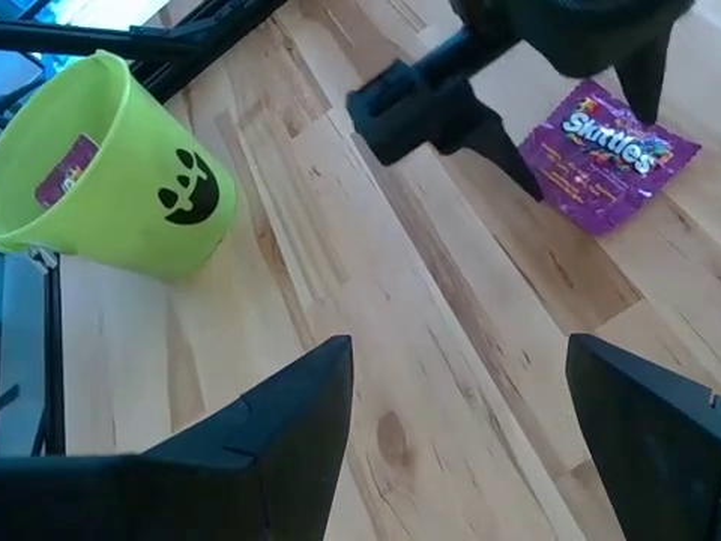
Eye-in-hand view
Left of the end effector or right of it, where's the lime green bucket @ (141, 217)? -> Left
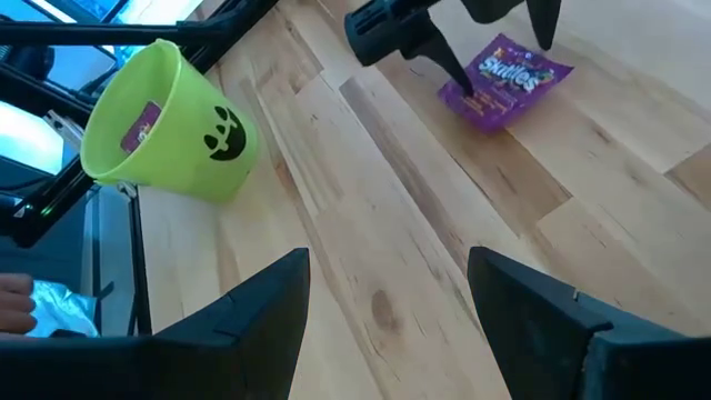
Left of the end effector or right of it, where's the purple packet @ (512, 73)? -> Right
